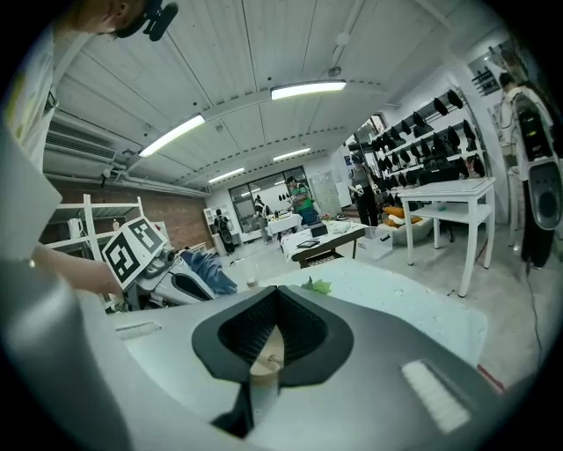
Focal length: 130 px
> please estimate depth for the small green leafy plant seen at <315, 284>
(Unit: m) Number only.
0.27
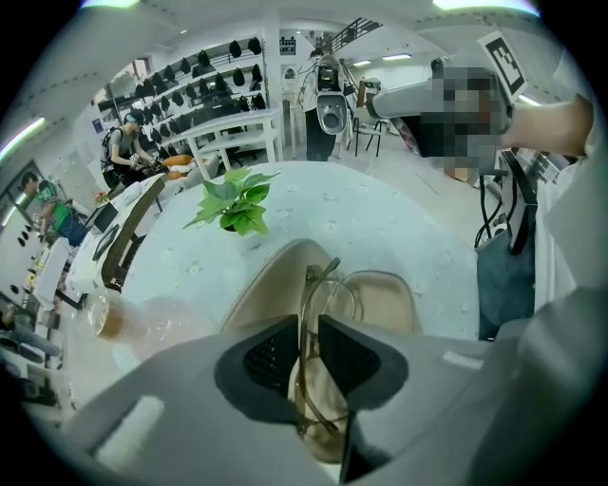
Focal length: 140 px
> please estimate depth for point <310, 217>
(Unit: m) Number only.
0.22
